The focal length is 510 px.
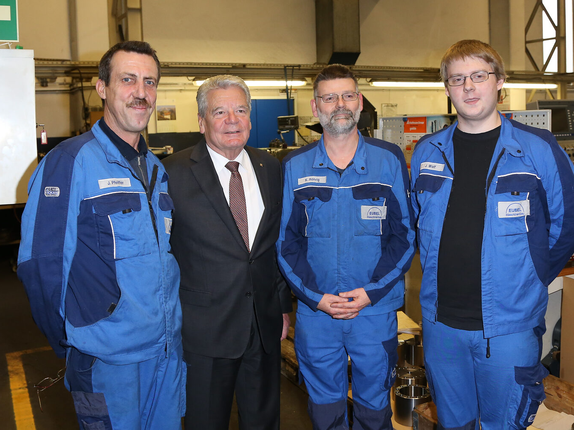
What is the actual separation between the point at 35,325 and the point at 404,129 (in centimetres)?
408

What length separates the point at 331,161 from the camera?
2146 millimetres

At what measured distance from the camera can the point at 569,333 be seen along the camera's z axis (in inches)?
116

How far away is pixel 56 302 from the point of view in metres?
1.64

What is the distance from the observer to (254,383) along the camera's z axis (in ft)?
6.94

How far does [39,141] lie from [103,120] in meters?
6.26

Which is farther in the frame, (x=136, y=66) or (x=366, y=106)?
(x=366, y=106)

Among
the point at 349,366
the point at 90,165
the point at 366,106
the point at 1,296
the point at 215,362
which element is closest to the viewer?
the point at 90,165

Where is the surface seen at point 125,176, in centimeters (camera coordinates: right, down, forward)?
(-56, -13, 176)

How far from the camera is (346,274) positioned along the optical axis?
6.86 feet

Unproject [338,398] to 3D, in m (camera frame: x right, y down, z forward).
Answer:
(0.22, 0.77, 2.11)

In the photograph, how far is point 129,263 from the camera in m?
1.72

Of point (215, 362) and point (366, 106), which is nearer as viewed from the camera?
point (215, 362)

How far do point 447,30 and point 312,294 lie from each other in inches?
450

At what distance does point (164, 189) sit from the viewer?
193 cm

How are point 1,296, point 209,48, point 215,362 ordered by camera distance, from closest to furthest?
1. point 215,362
2. point 1,296
3. point 209,48

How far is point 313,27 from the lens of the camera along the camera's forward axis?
10.6 m

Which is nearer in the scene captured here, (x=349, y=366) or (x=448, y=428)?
(x=448, y=428)

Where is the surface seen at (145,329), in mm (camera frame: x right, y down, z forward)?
(-480, 387, 1725)

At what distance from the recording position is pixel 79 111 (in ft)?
30.6

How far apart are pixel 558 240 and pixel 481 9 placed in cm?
1201

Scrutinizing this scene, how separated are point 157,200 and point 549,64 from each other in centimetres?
1315

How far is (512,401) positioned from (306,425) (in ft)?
5.12
